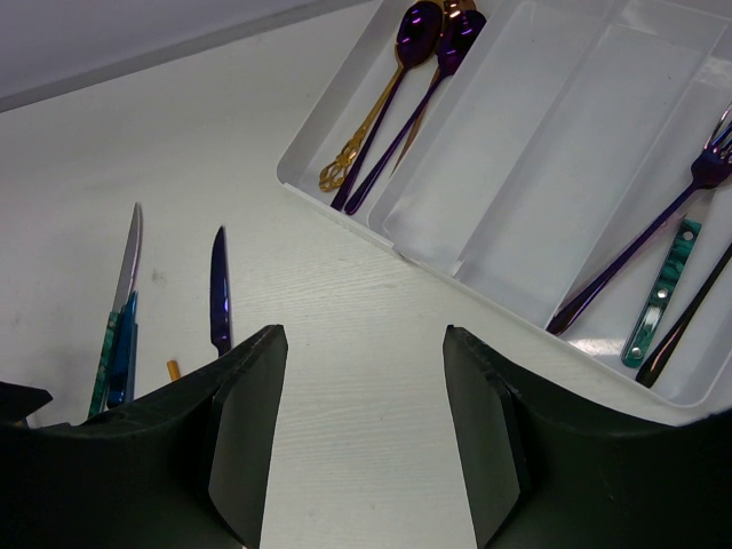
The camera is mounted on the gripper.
Input: depth from camera for the tray at (538, 149)
Output: 14.7 in
Input: Of the point at (476, 168) and the point at (650, 454), which one is farther from the camera?
Output: the point at (476, 168)
Input: Is the gap between the camera and the point at (416, 65) smaller than 32 in?
Output: yes
Input: From the tray at (538, 149), how far is the point at (650, 454)?
Output: 14.5 in
Input: Estimate the distance from the camera to the point at (342, 288).
Output: 15.8 in
